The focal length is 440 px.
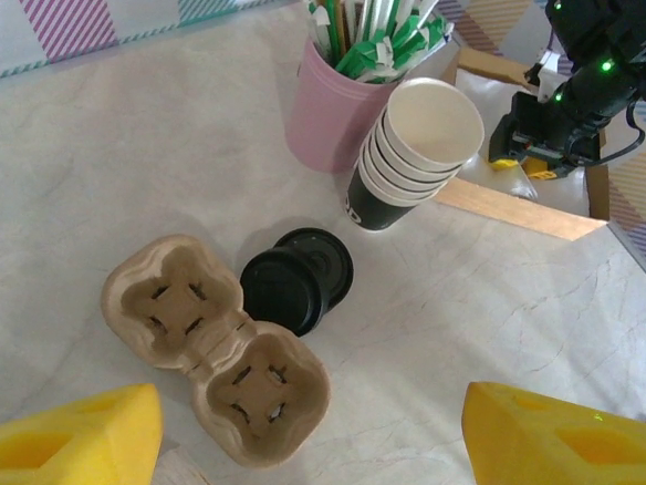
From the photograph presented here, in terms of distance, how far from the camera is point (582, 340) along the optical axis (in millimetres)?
527

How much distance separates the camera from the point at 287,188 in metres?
0.514

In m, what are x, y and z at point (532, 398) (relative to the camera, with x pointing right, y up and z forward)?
(0.040, -0.029, 0.083)

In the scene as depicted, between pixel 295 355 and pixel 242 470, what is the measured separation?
0.402ft

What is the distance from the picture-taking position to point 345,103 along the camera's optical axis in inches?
16.47

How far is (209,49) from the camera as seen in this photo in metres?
0.566

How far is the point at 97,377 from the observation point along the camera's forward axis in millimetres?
396

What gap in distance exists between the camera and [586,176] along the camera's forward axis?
1.915 ft

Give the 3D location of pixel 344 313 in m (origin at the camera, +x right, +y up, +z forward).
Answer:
(0.023, -0.077, 0.473)

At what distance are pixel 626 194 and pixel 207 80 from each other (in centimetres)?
61.6

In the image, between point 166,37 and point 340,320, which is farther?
point 166,37

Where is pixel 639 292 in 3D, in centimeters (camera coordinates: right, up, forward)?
(41.1, -6.5, 57.3)

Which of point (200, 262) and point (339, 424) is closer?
point (200, 262)

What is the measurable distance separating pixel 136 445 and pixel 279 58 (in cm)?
58.2

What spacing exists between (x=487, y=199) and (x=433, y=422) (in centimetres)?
26.5

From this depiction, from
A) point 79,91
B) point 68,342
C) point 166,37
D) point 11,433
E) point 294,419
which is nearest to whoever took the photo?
point 11,433

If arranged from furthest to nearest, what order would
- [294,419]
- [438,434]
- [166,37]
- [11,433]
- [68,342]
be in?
[166,37] > [438,434] > [68,342] > [294,419] > [11,433]

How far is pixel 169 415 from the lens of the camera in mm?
398

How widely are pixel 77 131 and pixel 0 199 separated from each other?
110 mm

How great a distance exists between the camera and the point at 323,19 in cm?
35.3

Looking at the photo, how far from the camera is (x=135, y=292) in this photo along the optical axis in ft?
1.263

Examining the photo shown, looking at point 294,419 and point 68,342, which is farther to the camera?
point 68,342

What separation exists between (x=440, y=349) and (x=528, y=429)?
43.2 centimetres
